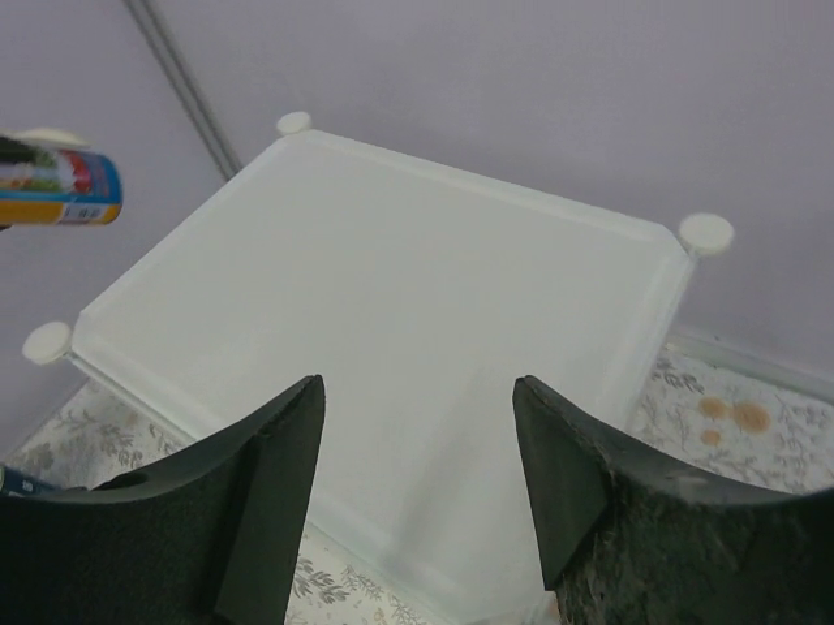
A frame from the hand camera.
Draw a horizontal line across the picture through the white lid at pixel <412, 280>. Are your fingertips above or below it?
The fingertips appear below the white lid at pixel <412, 280> in the picture.
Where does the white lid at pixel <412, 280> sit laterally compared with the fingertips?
Close to 0.7 cm left.
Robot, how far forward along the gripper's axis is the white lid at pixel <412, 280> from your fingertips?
I'd say 18.2 cm.
